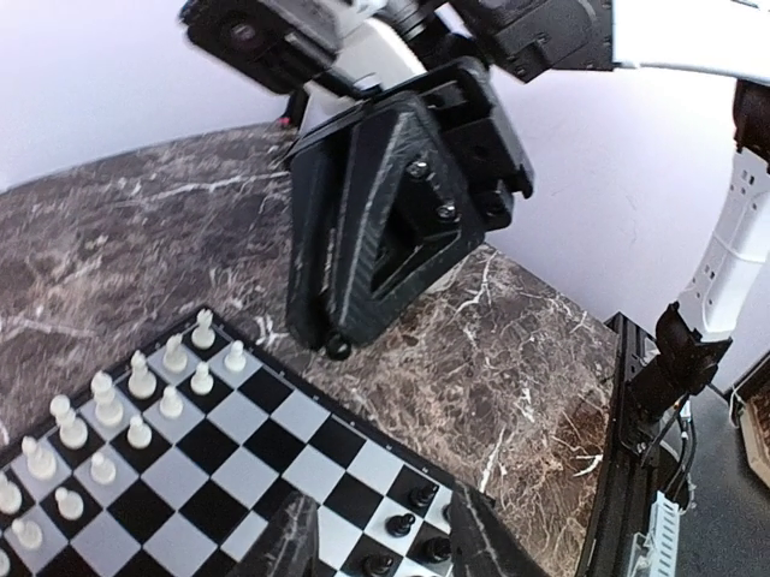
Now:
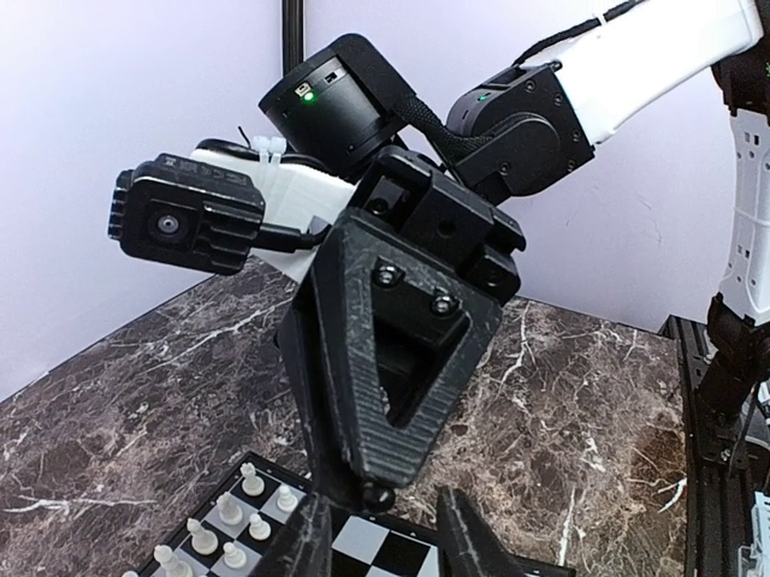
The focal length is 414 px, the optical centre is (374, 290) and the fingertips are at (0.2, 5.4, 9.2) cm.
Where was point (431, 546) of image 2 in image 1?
[367, 439]
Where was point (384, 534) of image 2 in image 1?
[324, 417]
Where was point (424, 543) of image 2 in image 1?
[361, 435]
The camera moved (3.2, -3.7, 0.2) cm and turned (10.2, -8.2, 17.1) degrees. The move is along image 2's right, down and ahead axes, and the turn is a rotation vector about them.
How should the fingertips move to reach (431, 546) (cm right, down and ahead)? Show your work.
Same point in image 1: (367, 439)
Lens distortion: too large to triangulate
Depth ≈ 25.6 cm
Right of the camera ≈ 4.1 cm
Down from the camera ≈ 18.4 cm
From the fingertips = (right, down, depth) − fingertips = (4.1, 18.4, 25.6) − (0.2, 5.4, 9.2) = (3.9, 13.0, 16.4) cm
Between the fingers? no
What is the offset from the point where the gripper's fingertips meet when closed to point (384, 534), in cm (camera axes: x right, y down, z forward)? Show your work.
Same point in image 1: (324, 417)
Lens distortion: noticeable, but triangulation still works here
With the camera's turn undone = (324, 417) rotated by (-10.2, 8.2, -17.1) degrees = (435, 503)
Shift in x = 435 − 384 = 51 px
Pixels from centre = 435 − 374 = 61 px
Depth = (focal length × move right − pixels from centre × move ahead) / shift = (414 × 3.2 − 61 × 0.2) / 51 = (1324.8 − 12.2) / 51 = 1312.6 / 51 = 25.7 cm
Right of the camera ≈ 0.7 cm
Down from the camera ≈ 17.2 cm
From the fingertips = (right, down, depth) − fingertips = (0.7, 17.2, 25.7) − (0.2, 5.4, 9.2) = (0.5, 11.8, 16.5) cm
Between the fingers? no
